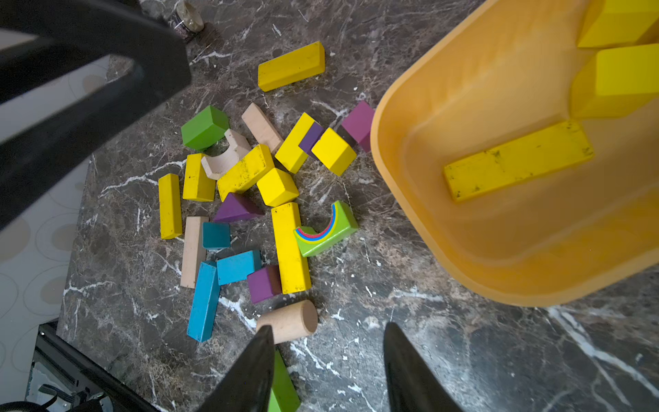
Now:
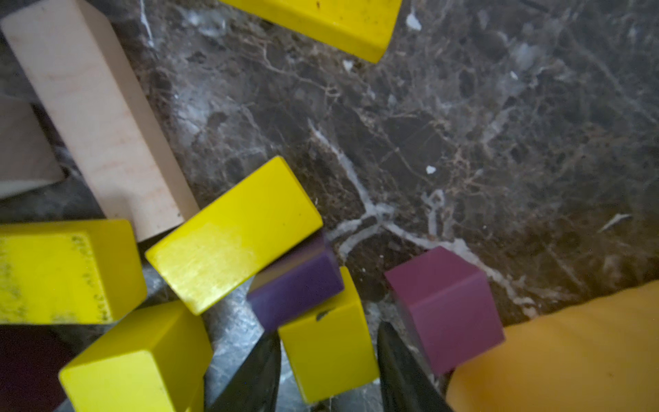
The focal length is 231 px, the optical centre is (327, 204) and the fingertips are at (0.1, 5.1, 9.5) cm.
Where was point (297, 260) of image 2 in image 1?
[311, 133]
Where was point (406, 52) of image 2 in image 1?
[333, 62]
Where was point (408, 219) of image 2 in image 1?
[354, 109]
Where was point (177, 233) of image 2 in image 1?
[280, 145]
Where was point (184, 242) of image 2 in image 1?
[283, 148]
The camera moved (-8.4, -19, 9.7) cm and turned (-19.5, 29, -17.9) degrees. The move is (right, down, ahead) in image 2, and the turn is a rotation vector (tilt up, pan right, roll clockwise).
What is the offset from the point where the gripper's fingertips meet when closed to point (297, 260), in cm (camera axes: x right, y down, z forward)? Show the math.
Same point in image 1: (311, 133)
Lens distortion: small
Without the rotation = (311, 133) rotated by (19.5, -29, 17.9) degrees = (210, -17)
Shift in y = -17 - 260 = -277 px
Pixels from centre = -17 - 204 = -221 px
Depth = (focal length * move down - pixels from centre * move ahead) / shift = (231 * (-19) - (-221) * 9.7) / (-277) = (-4389 - (-2143.7)) / (-277) = -2245.3 / (-277) = 8.1 cm
Right of the camera = (x - centre x) * depth / focal length = (297 - 327) * 8.1 / 231 = -1.1 cm
Down from the camera = (y - centre y) * depth / focal length = (260 - 204) * 8.1 / 231 = 2.0 cm
Offset = (right, down, depth) - fingertips = (-1.1, 2.0, 8.1) - (0.1, 5.1, 9.5) = (-1.2, -3.1, -1.4) cm
Between the fingers? no
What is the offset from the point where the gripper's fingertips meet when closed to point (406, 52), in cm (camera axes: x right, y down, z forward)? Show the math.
Same point in image 1: (333, 62)
Lens distortion: small, but non-square pixels can throw off triangulation
Depth by eye: about 9.6 cm
Right of the camera: about 3.3 cm
Down from the camera: about -5.9 cm
Offset = (right, down, depth) - fingertips = (3.3, -5.9, 9.6) - (0.1, 5.1, 9.5) = (3.2, -11.0, 0.1) cm
Between the fingers? no
